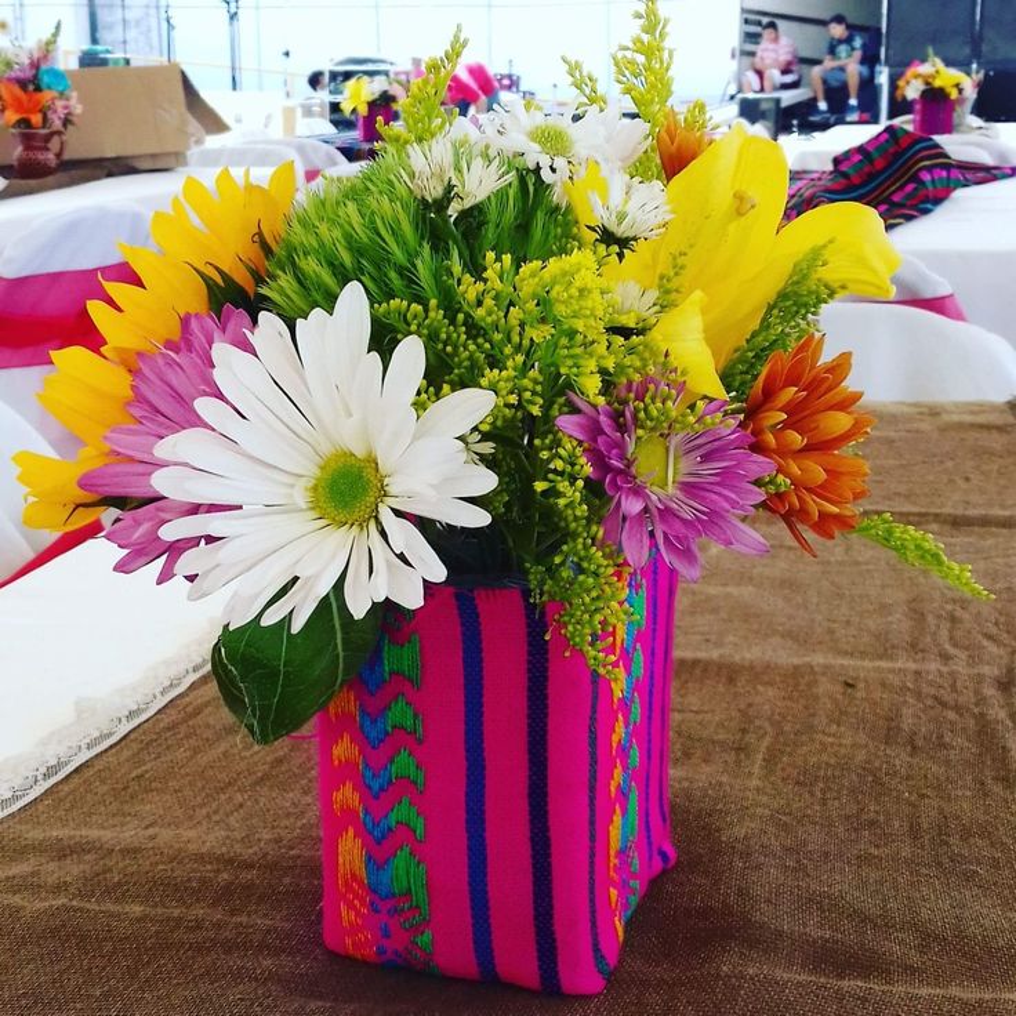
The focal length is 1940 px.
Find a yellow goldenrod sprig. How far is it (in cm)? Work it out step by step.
Position in the image: (920, 552)
Endpoints: (863, 518), (994, 597)
Size in the image = √((994 - 863)² + (597 - 518)²) = 153 px
Real size ≈ 5.6 cm
Distance = focal length × real size / size in the image = 1940 × 5.6 / 153 = 71.0 cm
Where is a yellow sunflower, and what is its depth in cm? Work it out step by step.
Position in the image: (149, 326)
Endpoints: (25, 522), (287, 163)
Size in the image = √((287 - 25)² + (522 - 163)²) = 444 px
Real size ≈ 16.5 cm
Distance = focal length × real size / size in the image = 1940 × 16.5 / 444 = 72.1 cm
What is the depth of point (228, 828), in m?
0.909
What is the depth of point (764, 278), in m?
0.702
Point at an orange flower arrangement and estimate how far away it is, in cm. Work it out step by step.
Position in the image: (811, 441)
Endpoints: (797, 347), (813, 554)
Size in the image = √((813 - 797)² + (554 - 347)²) = 208 px
Real size ≈ 7.4 cm
Distance = focal length × real size / size in the image = 1940 × 7.4 / 208 = 69.0 cm
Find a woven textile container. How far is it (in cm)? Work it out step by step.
Position in the image: (496, 790)
Endpoints: (425, 968), (653, 562)
Size in the image = √((653 - 425)² + (968 - 562)²) = 466 px
Real size ≈ 18.1 cm
Distance = focal length × real size / size in the image = 1940 × 18.1 / 466 = 75.4 cm
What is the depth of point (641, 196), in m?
0.681
